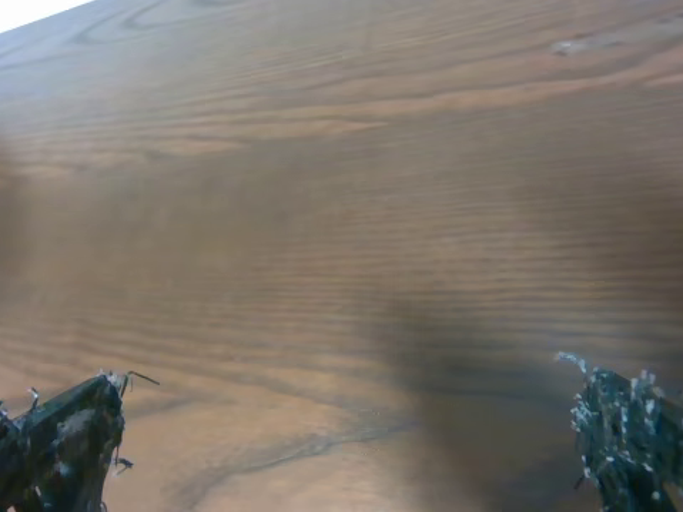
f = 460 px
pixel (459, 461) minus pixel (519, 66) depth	-95 mm
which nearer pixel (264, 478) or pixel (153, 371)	pixel (264, 478)
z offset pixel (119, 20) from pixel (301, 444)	324 mm
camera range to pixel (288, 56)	362 mm
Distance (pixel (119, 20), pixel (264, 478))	539 mm
